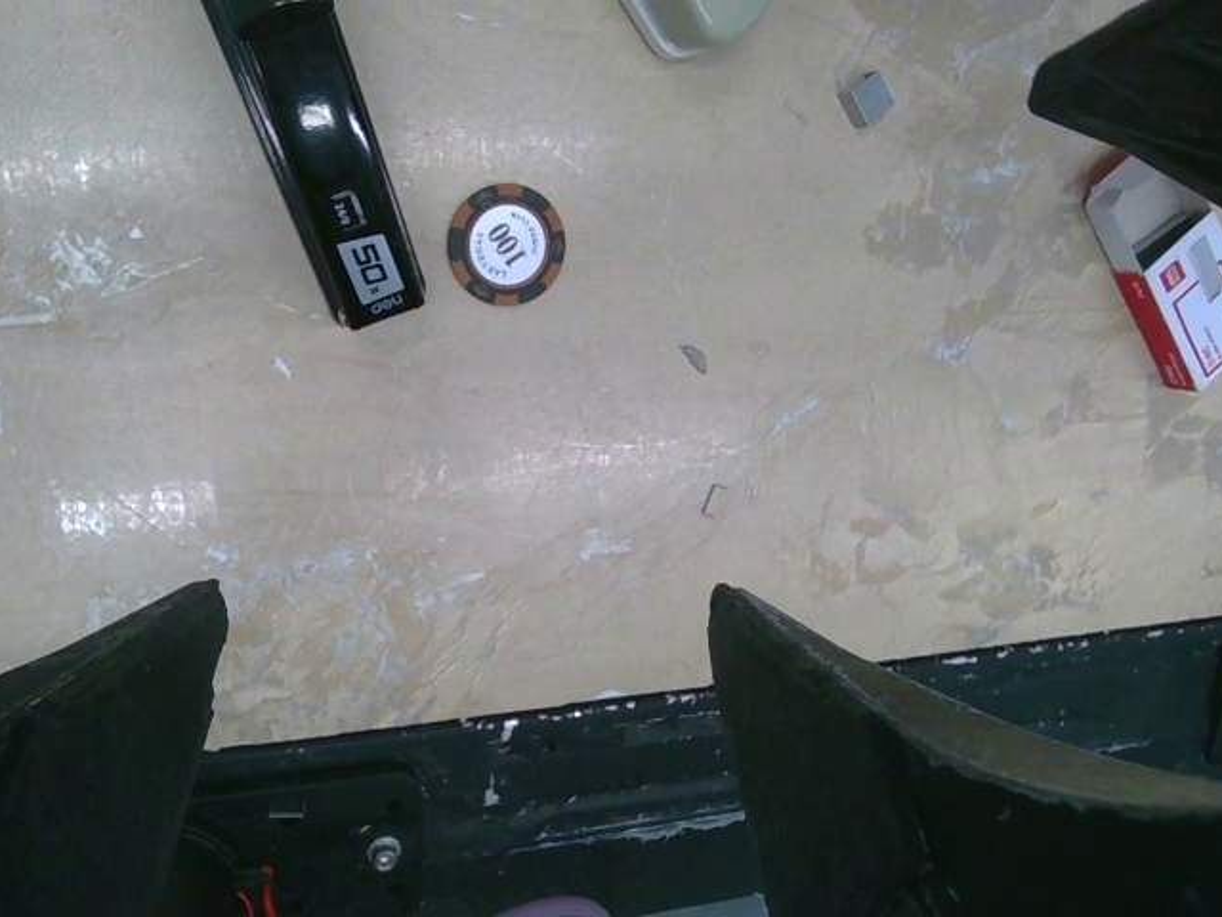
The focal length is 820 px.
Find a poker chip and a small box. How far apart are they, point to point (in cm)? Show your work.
Poker chip: pixel (506, 234), depth ≈ 27.2 cm
Small box: pixel (1158, 230), depth ≈ 33.0 cm
Difference across the image ≈ 26.6 cm
Depth difference = 33.0 - 27.2 = 5.8 cm
Total distance = √(difference across the image² + depth difference²) = √(26.6² + 5.8²) = 27.2 cm
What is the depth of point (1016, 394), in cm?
34.2
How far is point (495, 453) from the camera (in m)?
0.296
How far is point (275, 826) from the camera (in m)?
0.312
